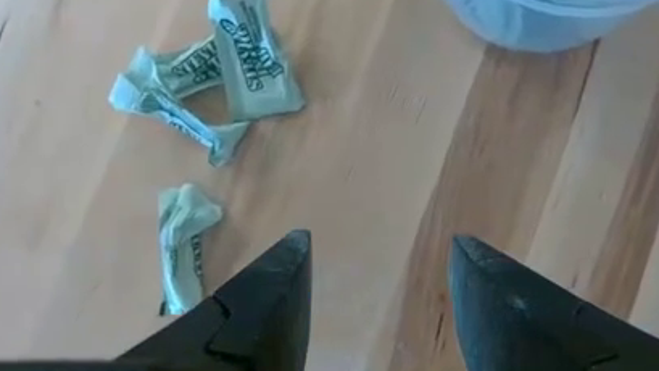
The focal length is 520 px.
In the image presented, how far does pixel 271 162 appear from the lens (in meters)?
0.222

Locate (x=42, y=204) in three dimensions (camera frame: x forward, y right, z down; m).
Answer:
(0.230, -0.126, 0.008)

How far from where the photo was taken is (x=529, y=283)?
0.083 metres

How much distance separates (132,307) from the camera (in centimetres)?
22.1

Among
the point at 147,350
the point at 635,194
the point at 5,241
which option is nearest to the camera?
the point at 147,350

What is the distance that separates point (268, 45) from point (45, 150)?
111mm

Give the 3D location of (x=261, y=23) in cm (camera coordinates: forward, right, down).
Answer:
(20.8, -2.7, -6.5)

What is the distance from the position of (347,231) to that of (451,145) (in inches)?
2.21

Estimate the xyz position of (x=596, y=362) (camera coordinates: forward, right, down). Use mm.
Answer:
(61, 31, 21)

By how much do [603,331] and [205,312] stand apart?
5.3 cm

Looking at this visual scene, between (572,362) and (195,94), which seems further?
(195,94)

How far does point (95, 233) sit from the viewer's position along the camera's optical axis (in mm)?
226

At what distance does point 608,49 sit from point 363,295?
14.5 centimetres

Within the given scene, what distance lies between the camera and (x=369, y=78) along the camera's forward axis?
223mm

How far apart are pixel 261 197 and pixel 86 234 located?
0.078m

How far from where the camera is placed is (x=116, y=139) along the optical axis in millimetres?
230

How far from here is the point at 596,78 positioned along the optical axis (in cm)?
21.3

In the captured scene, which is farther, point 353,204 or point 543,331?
point 353,204

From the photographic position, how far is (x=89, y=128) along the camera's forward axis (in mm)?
232

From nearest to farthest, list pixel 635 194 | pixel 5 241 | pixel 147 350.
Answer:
1. pixel 147 350
2. pixel 635 194
3. pixel 5 241

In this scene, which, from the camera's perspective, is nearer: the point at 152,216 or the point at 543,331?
the point at 543,331

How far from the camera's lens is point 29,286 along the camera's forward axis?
0.226 meters

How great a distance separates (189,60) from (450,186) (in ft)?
0.394
